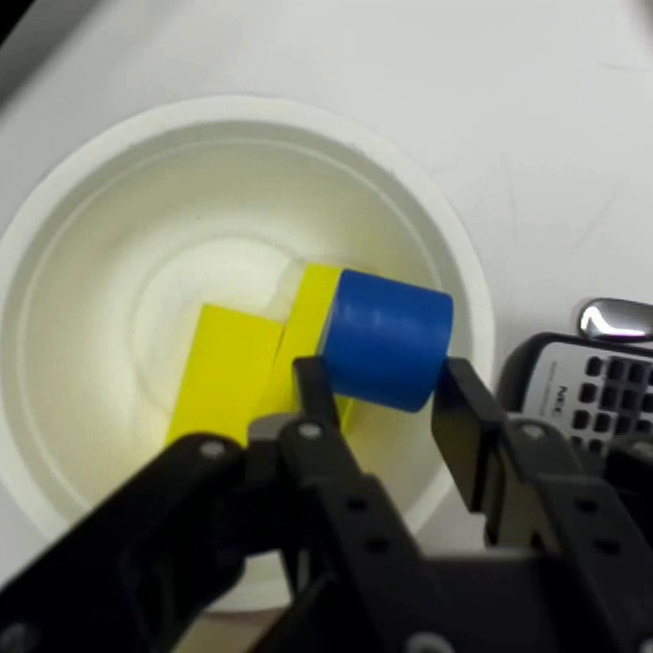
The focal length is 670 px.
When shrinking the frame from the right edge only, which survives the crop longest, the remote or the blue cylinder at pixel (387, 323)? the blue cylinder
Passing an item from the spot of the remote to the spot of the blue cylinder at pixel (387, 323), which image direction does it move: left or right? left
If a ripple spread out evenly in all directions from the camera, which object would it pass first, the remote or the blue cylinder at pixel (387, 323)? the blue cylinder
